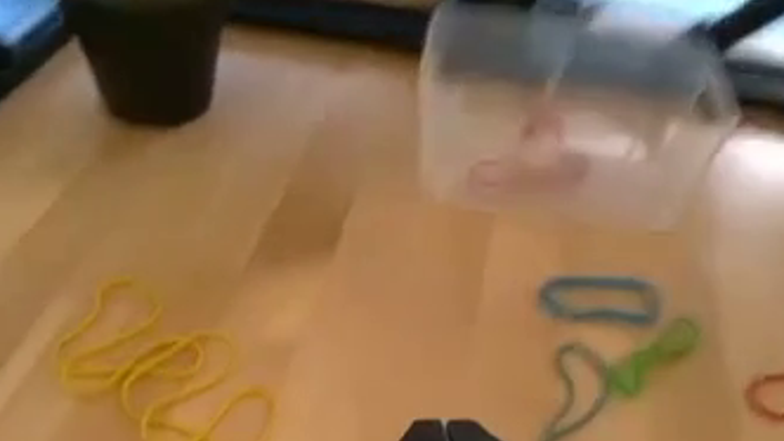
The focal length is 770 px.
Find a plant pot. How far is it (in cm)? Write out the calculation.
Pixel: (145, 15)
Edge pixels: (81, 46), (219, 29)
Size in the image = √((219 − 81)² + (46 − 29)²) = 139 px
Real size ≈ 9.5 cm
Distance from the camera = focal length × real size ÷ size in the image = 770 × 9.5 ÷ 139 = 52.6 cm
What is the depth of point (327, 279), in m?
0.457
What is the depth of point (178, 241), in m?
0.475
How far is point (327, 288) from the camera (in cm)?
45.2
